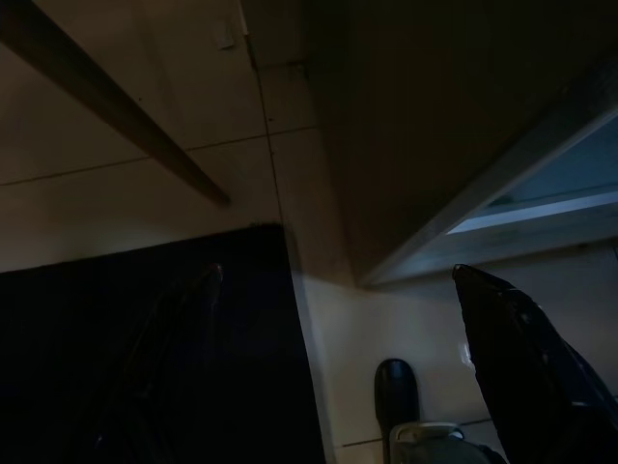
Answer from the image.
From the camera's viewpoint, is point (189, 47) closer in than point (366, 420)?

nope

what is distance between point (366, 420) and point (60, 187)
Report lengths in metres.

0.742

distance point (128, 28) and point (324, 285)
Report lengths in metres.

0.687

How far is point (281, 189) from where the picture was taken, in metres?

0.722

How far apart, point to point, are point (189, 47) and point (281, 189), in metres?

0.375

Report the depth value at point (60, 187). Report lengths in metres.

0.788

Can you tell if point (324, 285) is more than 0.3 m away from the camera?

yep

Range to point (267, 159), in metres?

0.738

